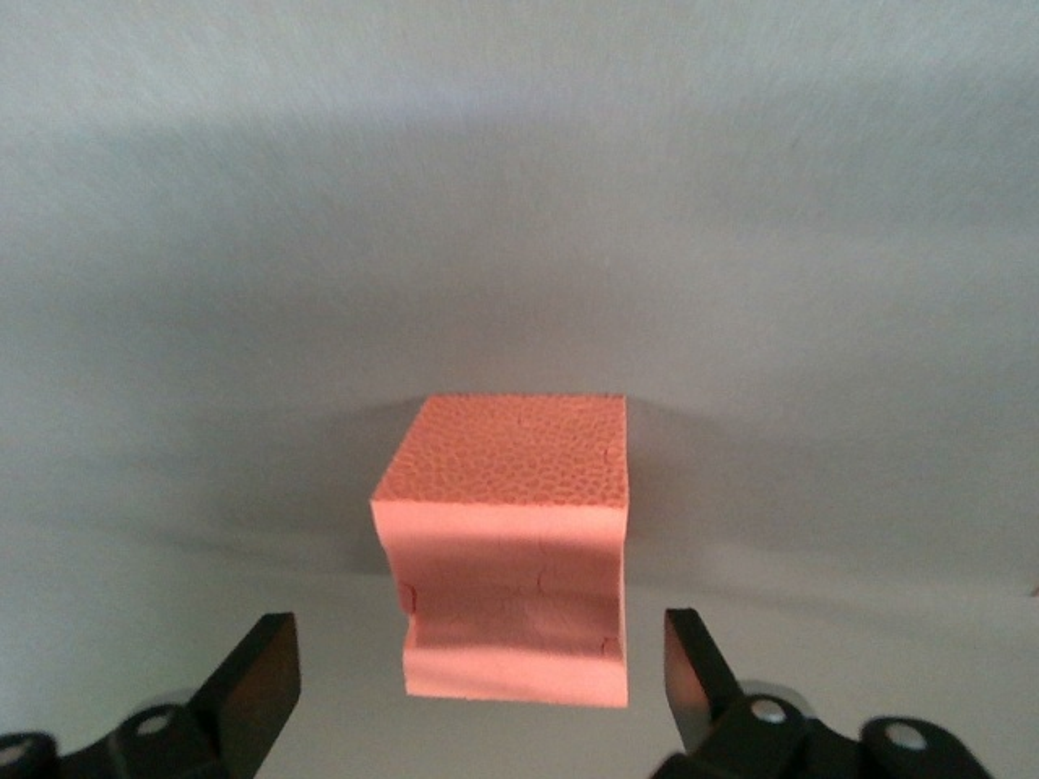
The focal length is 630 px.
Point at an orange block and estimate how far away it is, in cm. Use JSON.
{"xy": [499, 502], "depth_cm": 14.2}
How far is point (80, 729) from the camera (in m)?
0.298
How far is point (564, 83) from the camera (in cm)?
16.1
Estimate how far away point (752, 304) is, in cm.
17.9
